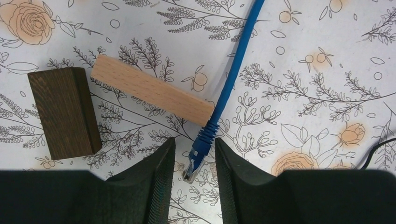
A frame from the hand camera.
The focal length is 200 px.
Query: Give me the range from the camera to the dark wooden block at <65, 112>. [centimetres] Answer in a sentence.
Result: From the lens, the dark wooden block at <65, 112> is about 13.1 centimetres away.
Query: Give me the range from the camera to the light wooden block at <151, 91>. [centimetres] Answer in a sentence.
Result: From the lens, the light wooden block at <151, 91> is about 12.0 centimetres away.
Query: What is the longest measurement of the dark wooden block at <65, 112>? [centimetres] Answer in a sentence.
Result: At full length, the dark wooden block at <65, 112> measures close to 5.9 centimetres.
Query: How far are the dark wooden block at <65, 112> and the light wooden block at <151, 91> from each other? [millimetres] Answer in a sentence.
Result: The 3D distance between the dark wooden block at <65, 112> and the light wooden block at <151, 91> comes to 62 millimetres.
